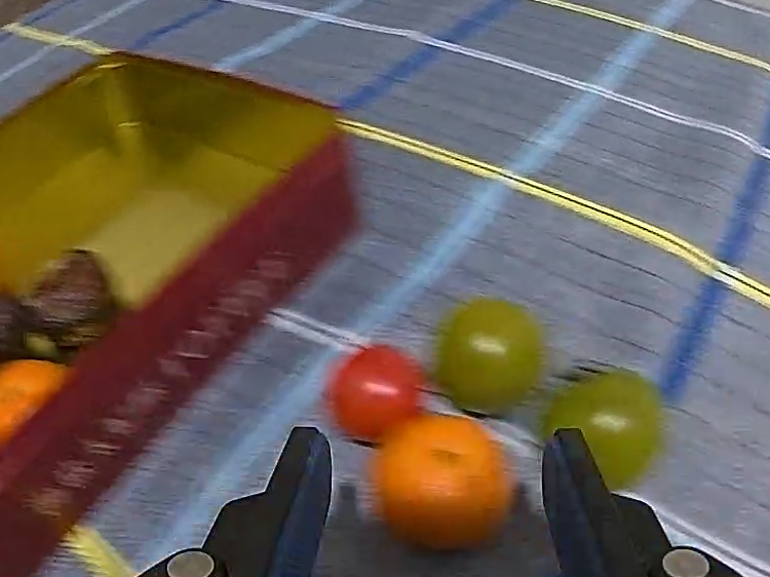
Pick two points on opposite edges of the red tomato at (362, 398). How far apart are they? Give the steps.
Real size ≈ 2.9 cm
Endpoints: (333, 418), (416, 363)
Size in the image = sqrt((416 - 333)^2 + (418 - 363)^2) = 100 px
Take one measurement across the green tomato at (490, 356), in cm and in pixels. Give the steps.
Real size ≈ 3.1 cm
Endpoints: (437, 348), (542, 364)
Size in the image = sqrt((542 - 437)^2 + (364 - 348)^2) = 106 px
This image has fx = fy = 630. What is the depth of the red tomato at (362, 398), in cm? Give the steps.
Depth = focal length * real size / size in the image = 630 * 2.9 / 100 = 18.3 cm
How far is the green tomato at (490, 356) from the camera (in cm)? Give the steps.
Depth = focal length * real size / size in the image = 630 * 3.1 / 106 = 18.4 cm
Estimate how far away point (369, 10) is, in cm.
42.1
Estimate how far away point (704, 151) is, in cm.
29.6
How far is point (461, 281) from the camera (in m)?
0.239
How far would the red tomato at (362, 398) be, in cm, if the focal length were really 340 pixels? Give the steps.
Depth = focal length * real size / size in the image = 340 * 2.9 / 100 = 9.9 cm
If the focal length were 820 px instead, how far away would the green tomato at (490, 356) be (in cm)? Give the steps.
Depth = focal length * real size / size in the image = 820 * 3.1 / 106 = 24.0 cm
